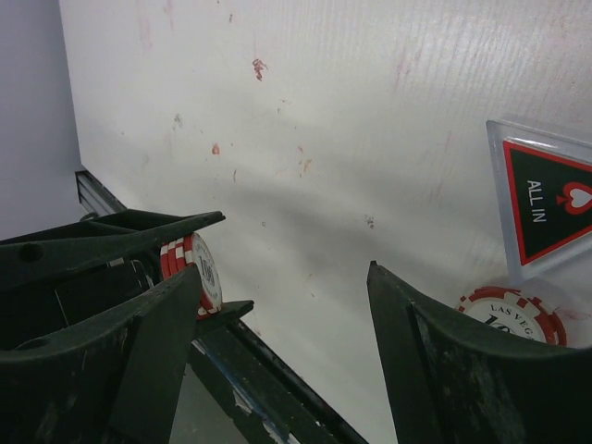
In camera coordinates, the poker chip at 500,307 has a depth of 15.4 cm.
The lateral correction needed for the poker chip at 500,307 is to the right.
